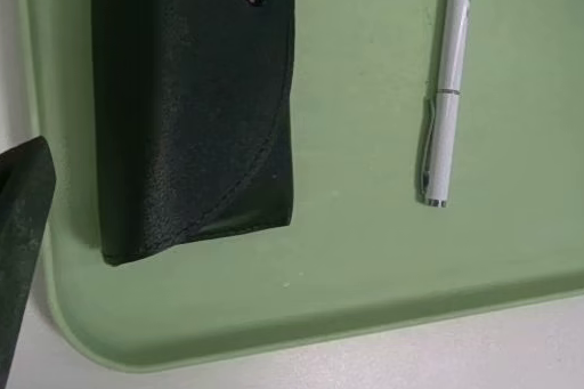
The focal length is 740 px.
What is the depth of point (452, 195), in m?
0.31
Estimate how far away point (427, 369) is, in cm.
31.2
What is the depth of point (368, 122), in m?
0.29
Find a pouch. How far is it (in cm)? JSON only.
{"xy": [194, 21], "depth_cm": 23.1}
